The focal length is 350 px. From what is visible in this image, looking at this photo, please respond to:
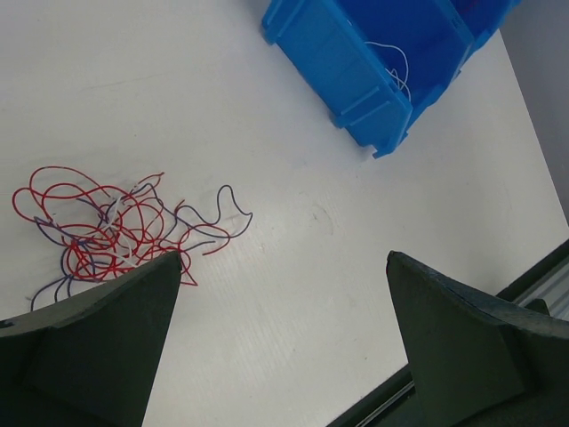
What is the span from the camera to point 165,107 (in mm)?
374

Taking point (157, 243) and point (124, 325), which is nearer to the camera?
point (124, 325)

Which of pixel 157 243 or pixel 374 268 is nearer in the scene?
pixel 157 243

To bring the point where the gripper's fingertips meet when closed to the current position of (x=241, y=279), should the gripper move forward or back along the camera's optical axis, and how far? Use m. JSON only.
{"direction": "forward", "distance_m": 0.239}

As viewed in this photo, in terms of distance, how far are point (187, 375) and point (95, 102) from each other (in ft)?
0.955

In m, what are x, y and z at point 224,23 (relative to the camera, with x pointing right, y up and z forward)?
(-0.074, 0.233, 0.412)

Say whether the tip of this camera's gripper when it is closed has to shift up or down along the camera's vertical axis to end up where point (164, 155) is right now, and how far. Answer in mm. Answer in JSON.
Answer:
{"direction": "up", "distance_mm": 84}

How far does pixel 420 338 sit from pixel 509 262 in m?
0.567

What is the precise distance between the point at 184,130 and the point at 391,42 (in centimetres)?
31.0

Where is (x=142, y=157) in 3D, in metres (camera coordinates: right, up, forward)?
(-0.149, 0.064, 0.360)

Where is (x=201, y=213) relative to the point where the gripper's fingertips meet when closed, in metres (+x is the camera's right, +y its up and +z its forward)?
(-0.091, 0.023, 0.229)

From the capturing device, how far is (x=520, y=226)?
59.6 cm

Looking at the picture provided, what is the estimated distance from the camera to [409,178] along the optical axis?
50.5 cm

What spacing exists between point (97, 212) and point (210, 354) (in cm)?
18.4

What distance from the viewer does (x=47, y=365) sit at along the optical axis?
6.7cm

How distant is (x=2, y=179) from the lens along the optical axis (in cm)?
30.8

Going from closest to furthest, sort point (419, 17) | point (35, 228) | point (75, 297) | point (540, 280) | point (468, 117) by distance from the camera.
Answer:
1. point (75, 297)
2. point (35, 228)
3. point (419, 17)
4. point (468, 117)
5. point (540, 280)

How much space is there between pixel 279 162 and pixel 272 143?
0.079ft

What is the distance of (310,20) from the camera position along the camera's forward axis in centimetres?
36.8

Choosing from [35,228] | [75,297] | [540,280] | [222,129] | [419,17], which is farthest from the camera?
[540,280]

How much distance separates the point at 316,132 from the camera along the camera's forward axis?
0.449m

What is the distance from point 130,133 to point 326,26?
0.232 meters

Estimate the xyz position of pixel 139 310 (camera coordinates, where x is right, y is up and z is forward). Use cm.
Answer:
(-4.6, -2.8, 10.8)

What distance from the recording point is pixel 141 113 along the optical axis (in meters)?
0.363

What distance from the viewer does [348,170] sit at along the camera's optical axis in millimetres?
463

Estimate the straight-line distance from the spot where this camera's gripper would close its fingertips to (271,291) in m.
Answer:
0.261

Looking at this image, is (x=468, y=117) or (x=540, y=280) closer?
(x=468, y=117)
